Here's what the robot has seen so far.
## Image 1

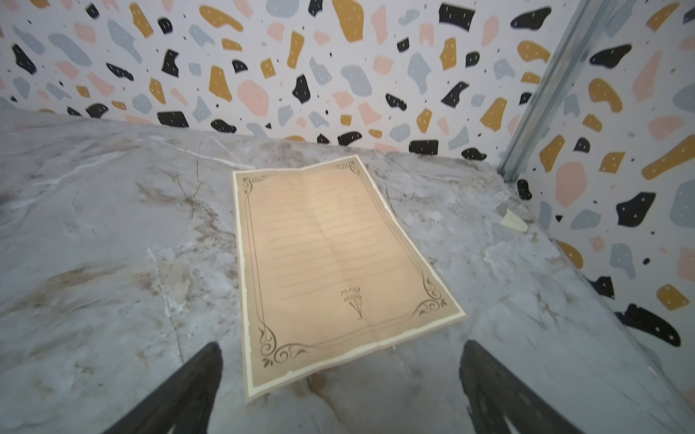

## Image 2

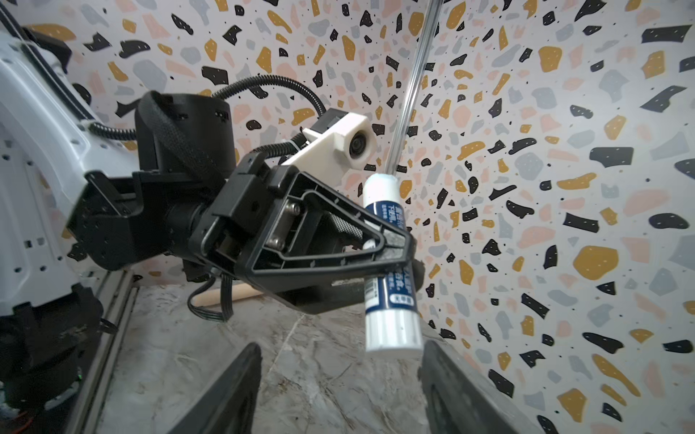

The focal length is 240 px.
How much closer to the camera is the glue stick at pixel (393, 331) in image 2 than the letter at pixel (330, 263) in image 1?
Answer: 151 mm.
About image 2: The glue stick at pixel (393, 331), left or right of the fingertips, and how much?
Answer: 23 mm right.
